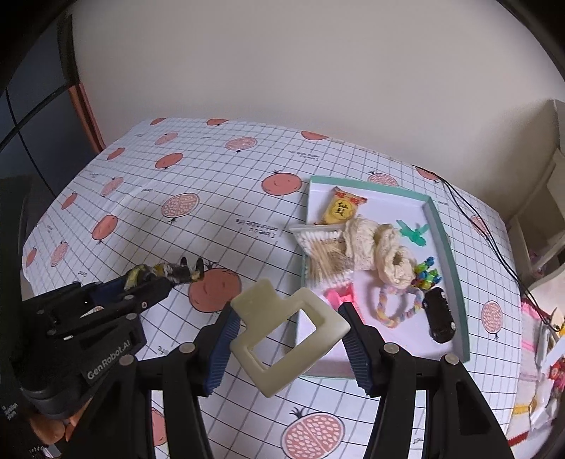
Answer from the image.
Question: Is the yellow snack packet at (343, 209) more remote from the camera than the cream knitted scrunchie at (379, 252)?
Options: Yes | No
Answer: Yes

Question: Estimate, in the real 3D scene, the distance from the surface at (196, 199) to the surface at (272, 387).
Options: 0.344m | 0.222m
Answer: 0.344m

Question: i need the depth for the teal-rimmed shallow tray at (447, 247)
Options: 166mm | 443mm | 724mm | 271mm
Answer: 271mm

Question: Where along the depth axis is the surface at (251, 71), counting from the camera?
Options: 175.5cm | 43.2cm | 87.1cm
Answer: 43.2cm

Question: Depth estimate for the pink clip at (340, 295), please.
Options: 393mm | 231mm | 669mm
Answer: 231mm

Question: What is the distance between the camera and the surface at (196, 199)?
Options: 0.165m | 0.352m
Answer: 0.352m

